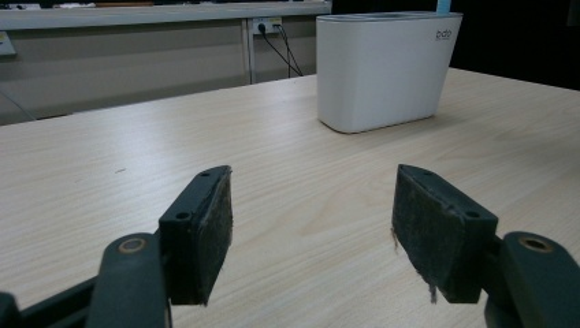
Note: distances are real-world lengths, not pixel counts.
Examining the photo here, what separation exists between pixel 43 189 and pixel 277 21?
153.7 centimetres

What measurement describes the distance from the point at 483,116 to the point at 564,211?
188 millimetres

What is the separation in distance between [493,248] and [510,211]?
17.9cm

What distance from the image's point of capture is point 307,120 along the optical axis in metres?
0.36

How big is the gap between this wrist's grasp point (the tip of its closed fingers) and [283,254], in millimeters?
78

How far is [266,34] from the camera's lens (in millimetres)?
1573

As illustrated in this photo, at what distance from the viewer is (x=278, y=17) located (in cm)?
155.0

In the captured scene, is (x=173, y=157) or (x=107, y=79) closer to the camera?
(x=173, y=157)

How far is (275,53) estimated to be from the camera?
1656 millimetres

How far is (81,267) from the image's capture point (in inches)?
6.61

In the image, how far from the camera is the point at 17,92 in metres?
1.16

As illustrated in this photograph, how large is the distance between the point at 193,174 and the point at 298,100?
0.735 feet

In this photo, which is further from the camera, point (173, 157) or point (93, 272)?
point (173, 157)

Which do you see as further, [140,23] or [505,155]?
[140,23]

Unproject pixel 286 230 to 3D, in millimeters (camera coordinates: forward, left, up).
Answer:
(194, 2, -43)

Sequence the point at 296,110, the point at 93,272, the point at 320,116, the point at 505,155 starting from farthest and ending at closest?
the point at 296,110
the point at 320,116
the point at 505,155
the point at 93,272

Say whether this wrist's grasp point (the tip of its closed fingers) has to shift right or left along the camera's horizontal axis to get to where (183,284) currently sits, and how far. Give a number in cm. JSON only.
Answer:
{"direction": "left", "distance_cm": 3.5}

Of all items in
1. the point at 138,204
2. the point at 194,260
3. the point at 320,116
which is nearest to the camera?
the point at 194,260

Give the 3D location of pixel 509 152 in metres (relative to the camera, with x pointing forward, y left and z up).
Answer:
(0.285, -0.212, 0.011)

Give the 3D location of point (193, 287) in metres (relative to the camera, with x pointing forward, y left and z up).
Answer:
(0.071, 0.023, -0.030)

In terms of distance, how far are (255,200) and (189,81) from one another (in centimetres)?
142.8

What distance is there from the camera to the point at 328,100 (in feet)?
1.04

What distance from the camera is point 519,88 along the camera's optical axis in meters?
0.47

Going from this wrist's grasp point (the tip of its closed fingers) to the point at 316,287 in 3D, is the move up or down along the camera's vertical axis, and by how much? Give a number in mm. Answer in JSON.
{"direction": "down", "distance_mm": 57}

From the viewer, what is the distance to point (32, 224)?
20.0 cm

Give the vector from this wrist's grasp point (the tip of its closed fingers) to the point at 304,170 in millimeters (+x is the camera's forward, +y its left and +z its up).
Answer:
(147, -3, 2)

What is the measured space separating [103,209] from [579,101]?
580mm
